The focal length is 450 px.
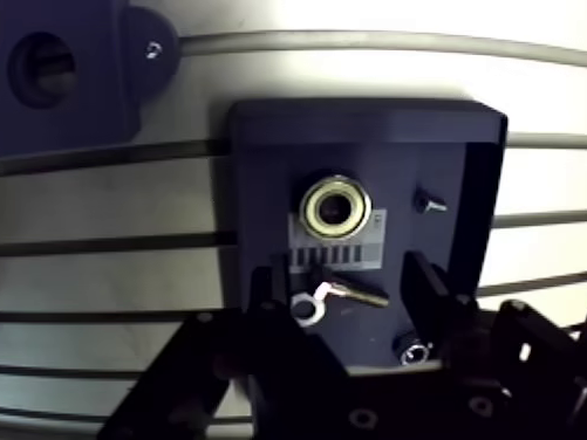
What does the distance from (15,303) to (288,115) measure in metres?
0.206

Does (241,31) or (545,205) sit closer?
(241,31)

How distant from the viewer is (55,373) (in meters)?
0.272

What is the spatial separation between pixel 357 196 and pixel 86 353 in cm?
19.9

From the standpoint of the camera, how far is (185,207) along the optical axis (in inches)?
8.82

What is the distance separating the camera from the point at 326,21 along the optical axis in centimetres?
19.0

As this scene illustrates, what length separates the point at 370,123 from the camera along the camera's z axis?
183 millimetres

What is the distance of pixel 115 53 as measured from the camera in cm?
16.3

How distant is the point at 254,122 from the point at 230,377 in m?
0.100

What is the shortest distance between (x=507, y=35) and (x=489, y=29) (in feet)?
0.039

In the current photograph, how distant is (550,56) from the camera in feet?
0.691

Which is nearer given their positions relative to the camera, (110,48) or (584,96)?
(110,48)

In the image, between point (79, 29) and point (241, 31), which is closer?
point (79, 29)

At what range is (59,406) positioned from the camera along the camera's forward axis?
0.283 meters

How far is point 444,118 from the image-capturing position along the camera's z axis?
184 mm

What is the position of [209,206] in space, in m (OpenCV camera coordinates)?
(-0.042, -0.007, 0.225)

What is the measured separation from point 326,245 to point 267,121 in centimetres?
8.0

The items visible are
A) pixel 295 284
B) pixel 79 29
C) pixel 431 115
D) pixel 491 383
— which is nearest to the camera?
pixel 491 383

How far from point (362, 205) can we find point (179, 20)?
12.1 centimetres

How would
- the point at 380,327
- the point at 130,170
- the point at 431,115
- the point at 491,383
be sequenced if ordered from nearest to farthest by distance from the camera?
the point at 491,383 → the point at 431,115 → the point at 130,170 → the point at 380,327

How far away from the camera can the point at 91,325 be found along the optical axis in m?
0.253

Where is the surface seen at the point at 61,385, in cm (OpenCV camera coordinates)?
(-16.4, 11.9, 27.4)

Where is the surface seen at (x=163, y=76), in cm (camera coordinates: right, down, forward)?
(-5.7, -6.3, 18.5)
